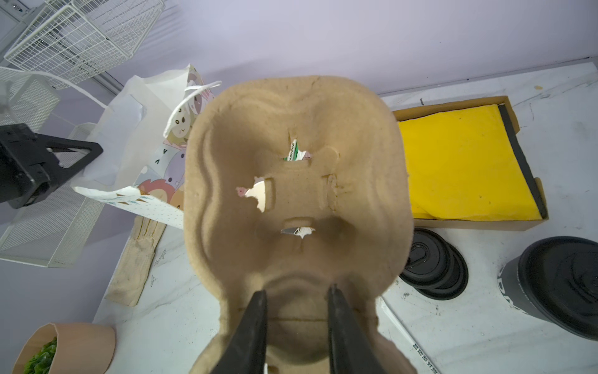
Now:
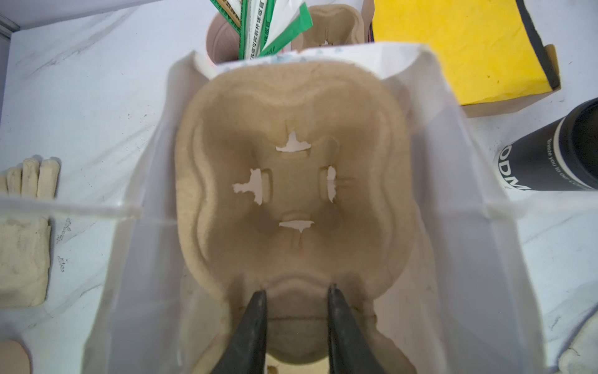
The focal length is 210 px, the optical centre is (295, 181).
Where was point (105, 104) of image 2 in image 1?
hidden
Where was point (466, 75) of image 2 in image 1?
[457, 193]
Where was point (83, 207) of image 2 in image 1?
[174, 244]
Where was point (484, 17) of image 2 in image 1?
[477, 147]
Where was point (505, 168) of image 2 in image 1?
[500, 286]
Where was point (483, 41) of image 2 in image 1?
[476, 167]
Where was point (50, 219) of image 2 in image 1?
[156, 248]
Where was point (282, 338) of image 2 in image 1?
moved
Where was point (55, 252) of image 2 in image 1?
[151, 271]
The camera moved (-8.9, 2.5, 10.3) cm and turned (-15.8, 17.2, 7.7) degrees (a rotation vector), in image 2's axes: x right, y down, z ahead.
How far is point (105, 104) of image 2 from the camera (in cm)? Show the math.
Same point in image 1: hidden, so can't triangulate
Estimated depth: about 40.5 cm
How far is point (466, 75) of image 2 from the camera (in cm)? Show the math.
Same point in image 1: (457, 193)
Lens distortion: small, but non-square pixels can throw off triangulation
Estimated depth: about 28.7 cm
